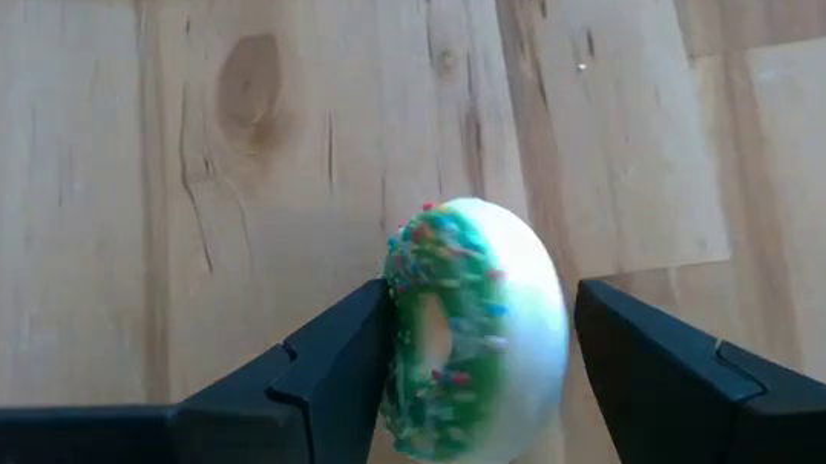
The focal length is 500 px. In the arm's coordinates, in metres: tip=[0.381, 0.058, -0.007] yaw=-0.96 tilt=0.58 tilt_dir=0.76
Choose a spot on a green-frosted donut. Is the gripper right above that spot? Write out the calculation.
Green-frosted donut: at (474, 333)
Where the gripper would land: (492, 300)
Gap right in the image: about -0.004 m
Gap up in the image: about -0.007 m
Image right, in the arm's axes = (cos(yaw), sin(yaw)) = (cos(-0.96), sin(-0.96)) = (0.574, -0.819)
Image up, in the arm's axes = (-sin(yaw), cos(yaw)) = (0.819, 0.574)
Move = gap right * image right + gap up * image up = -0.004 * (0.574, -0.819) + (-0.007) * (0.819, 0.574) = (-0.008, -0.001) m
New position = tip + move = (0.381, 0.058) + (-0.008, -0.001) = (0.373, 0.057) m
Distance to move = sqrt((-0.008)^2 + (-0.001)^2) = 0.008 m
Lined up (within 0.02 m)? 0.008 < 0.02, so yes
